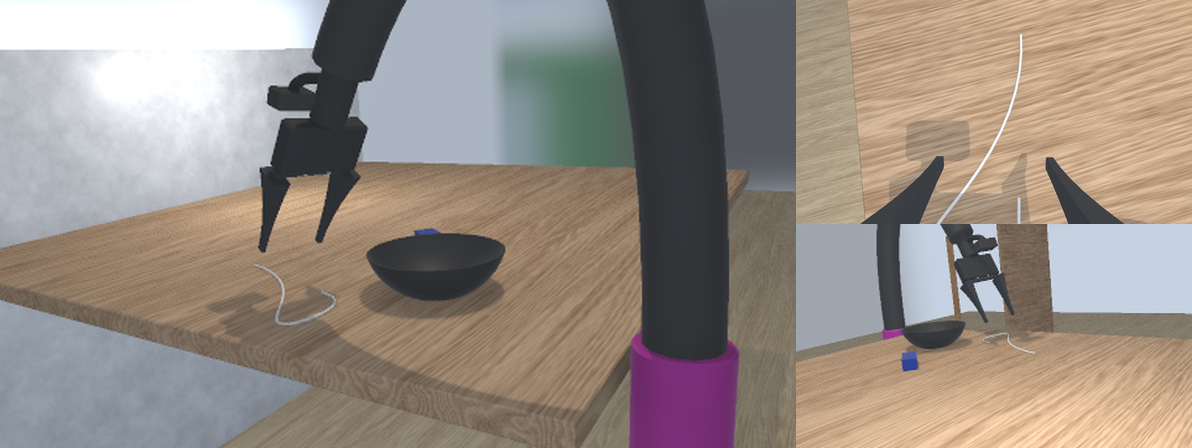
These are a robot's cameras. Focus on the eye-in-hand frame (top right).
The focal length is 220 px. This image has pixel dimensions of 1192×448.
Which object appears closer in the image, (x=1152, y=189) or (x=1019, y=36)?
(x=1152, y=189)

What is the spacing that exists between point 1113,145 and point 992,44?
186 mm

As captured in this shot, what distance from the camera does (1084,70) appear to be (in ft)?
0.848

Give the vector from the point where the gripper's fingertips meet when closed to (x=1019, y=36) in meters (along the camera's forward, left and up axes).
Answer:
(0.107, -0.032, 0.138)

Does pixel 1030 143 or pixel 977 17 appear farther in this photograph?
pixel 977 17

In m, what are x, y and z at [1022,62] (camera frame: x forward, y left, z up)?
(0.268, -0.036, 0.062)

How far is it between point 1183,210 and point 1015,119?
0.186 metres

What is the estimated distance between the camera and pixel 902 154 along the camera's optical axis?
0.245 m

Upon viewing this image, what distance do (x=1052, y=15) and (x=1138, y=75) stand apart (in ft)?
0.423

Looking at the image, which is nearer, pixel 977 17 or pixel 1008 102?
pixel 1008 102

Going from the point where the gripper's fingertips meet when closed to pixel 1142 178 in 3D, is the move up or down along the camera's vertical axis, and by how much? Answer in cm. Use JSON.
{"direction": "down", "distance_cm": 2.8}

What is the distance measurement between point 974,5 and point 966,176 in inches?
8.95

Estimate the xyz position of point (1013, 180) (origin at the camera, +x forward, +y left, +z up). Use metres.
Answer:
(0.228, -0.021, -0.072)

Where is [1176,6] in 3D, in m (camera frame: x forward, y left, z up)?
(0.274, -0.233, 0.134)

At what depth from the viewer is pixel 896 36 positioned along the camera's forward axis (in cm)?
29.3

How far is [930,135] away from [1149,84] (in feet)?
0.847

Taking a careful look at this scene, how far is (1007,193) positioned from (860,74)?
0.236 metres

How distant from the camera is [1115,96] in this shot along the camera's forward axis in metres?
0.246

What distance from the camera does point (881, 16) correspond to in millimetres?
305

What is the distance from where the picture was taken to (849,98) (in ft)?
3.365

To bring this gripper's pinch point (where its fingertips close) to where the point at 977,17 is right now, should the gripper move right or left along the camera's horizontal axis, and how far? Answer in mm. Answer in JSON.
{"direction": "left", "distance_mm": 24}

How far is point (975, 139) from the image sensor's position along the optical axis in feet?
0.801

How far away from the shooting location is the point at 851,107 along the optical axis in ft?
3.313

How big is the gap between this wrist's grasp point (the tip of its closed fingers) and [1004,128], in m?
0.077

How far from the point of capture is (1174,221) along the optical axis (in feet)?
0.678
